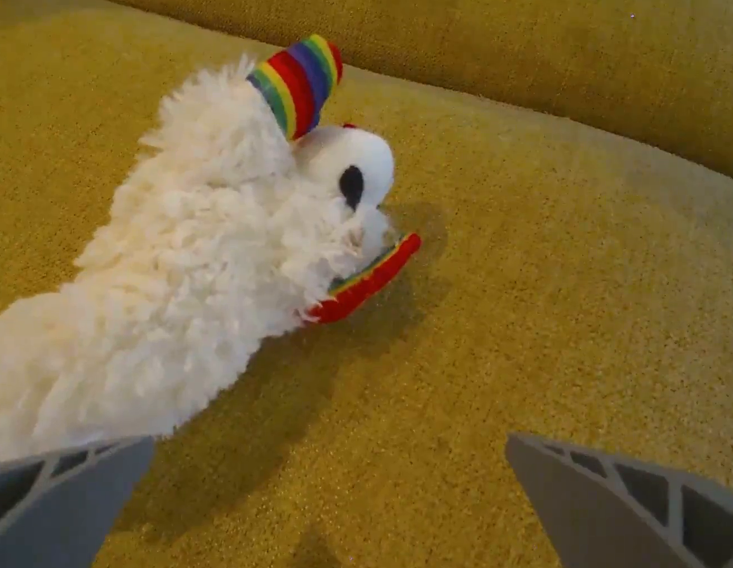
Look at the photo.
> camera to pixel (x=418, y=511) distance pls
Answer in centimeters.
16.1
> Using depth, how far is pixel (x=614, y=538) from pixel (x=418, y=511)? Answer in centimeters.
9.1
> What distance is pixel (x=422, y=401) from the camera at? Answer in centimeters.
18.0
